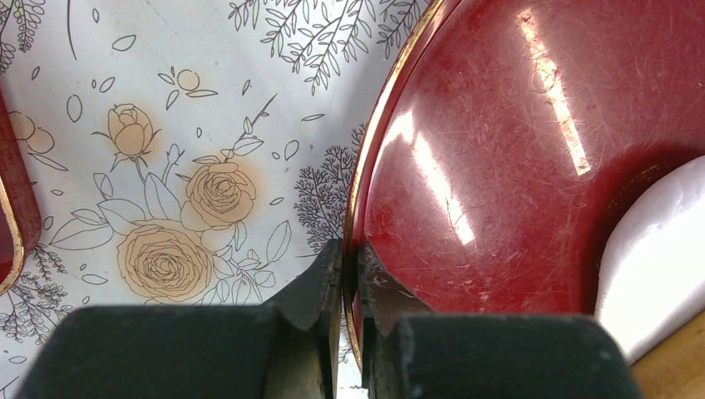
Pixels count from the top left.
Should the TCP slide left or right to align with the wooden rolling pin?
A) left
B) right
B) right
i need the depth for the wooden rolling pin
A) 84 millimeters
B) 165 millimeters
B) 165 millimeters
